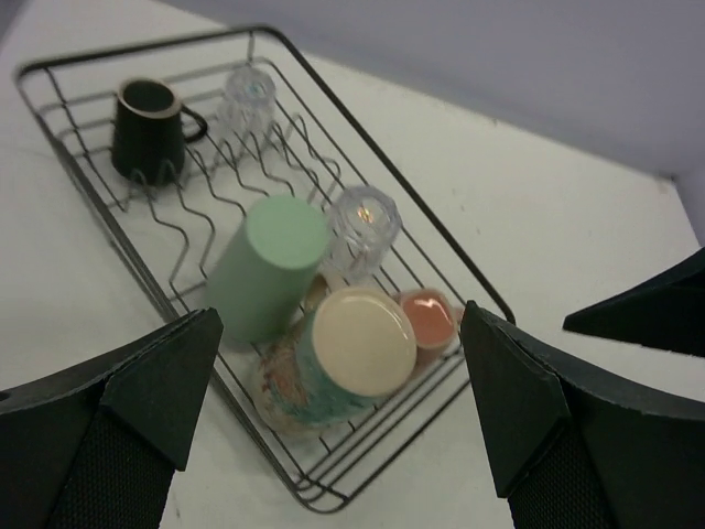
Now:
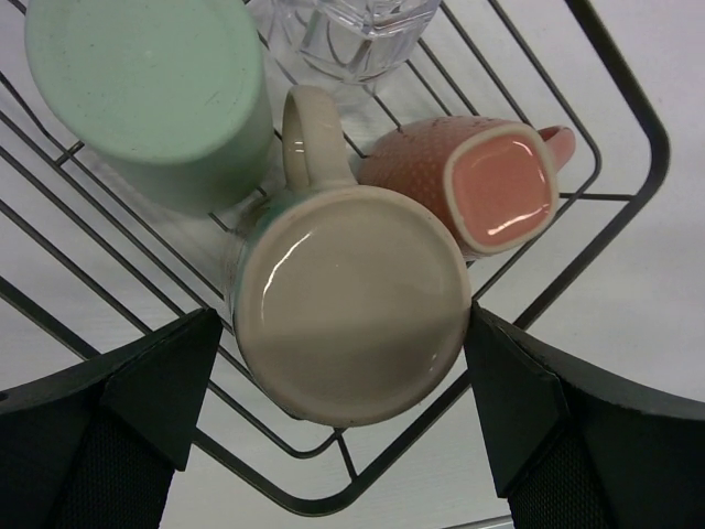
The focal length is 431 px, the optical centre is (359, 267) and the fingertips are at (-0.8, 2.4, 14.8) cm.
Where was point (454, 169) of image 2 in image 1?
[403, 306]
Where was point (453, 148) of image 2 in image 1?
[401, 298]
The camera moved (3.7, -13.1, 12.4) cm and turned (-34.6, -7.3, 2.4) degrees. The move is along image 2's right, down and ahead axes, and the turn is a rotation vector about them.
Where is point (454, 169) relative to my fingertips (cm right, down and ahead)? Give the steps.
In image 1: (403, 306)
Lens distortion: small
With the camera's turn undone = (403, 306) rotated by (34.6, 7.3, -2.4) degrees = (468, 17)
Parallax in y = 17 − 169 = -152 px
Pixels from centre = 17 − 267 = -250 px
Depth = (focal length × move down − pixels from centre × move ahead) / parallax = (431 × (-13.1) − (-250) × 12.4) / (-152) = (-5646.1 − (-3100)) / (-152) = -2546.1 / (-152) = 16.8 cm
Right of the camera = (x − centre x) × depth / focal length = (454 − 359) × 16.8 / 431 = 3.7 cm
Down from the camera = (y − centre y) × depth / focal length = (169 − 267) × 16.8 / 431 = -3.8 cm
From the fingertips = (right, down, depth) − fingertips = (3.7, -3.8, 16.8) − (-0.8, 2.4, 14.8) = (4.5, -6.2, 2.0) cm
Is that point where the fingertips would close? no
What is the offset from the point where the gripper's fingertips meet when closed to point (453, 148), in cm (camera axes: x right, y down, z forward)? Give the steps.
In image 1: (401, 298)
Lens distortion: small
With the camera's turn undone = (401, 298) rotated by (34.6, 7.3, -2.4) degrees = (466, 6)
Parallax in y = 6 − 148 = -142 px
Pixels from centre = 6 − 267 = -261 px
Depth = (focal length × move down − pixels from centre × move ahead) / parallax = (431 × (-13.1) − (-261) × 12.4) / (-142) = (-5646.1 − (-3236.4)) / (-142) = -2409.7 / (-142) = 17.0 cm
Right of the camera = (x − centre x) × depth / focal length = (453 − 359) × 17.0 / 431 = 3.7 cm
Down from the camera = (y − centre y) × depth / focal length = (148 − 267) × 17.0 / 431 = -4.7 cm
From the fingertips = (right, down, depth) − fingertips = (3.7, -4.7, 17.0) − (-0.8, 2.4, 14.8) = (4.5, -7.1, 2.2) cm
Is that point where the fingertips would close? no
